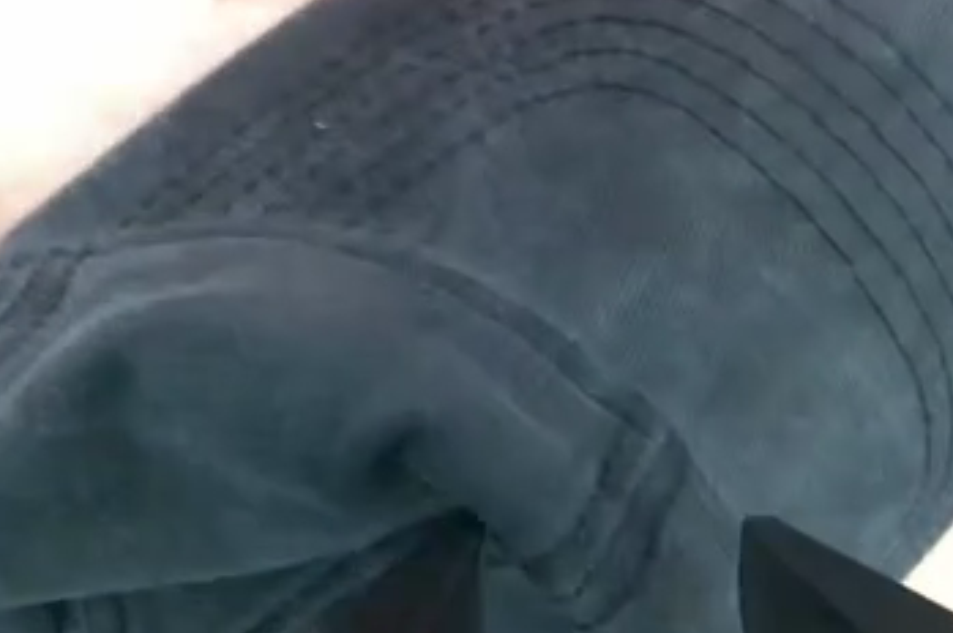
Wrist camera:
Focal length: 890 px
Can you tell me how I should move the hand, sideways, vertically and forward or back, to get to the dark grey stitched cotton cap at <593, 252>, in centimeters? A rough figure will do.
left 0, up 3, forward 3

